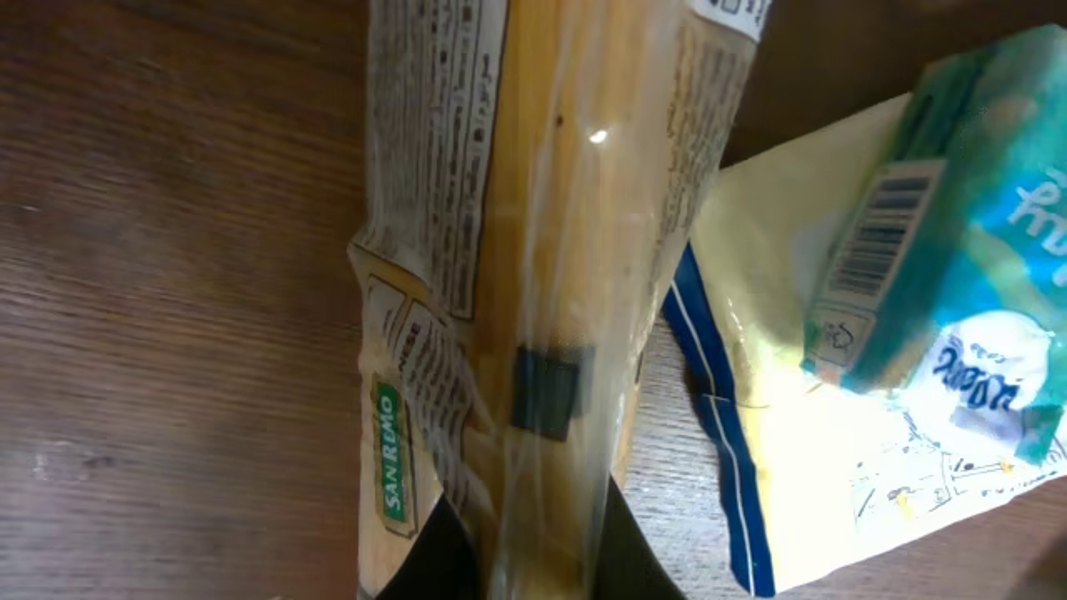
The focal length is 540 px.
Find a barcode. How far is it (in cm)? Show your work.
Pixel: (872, 250)
Endpoints: (851, 291), (909, 175)
Span in the image = sqrt((909 - 851)^2 + (291 - 175)^2) = 130 px
True span ≈ 2.8 cm
Distance from the camera = focal length * true span / span in the image = 540 * 2.8 / 130 = 11.6 cm
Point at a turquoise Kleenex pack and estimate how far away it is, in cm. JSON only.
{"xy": [936, 325], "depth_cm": 9.7}
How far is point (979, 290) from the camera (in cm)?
9.5
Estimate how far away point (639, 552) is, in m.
0.062
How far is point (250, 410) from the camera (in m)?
0.128
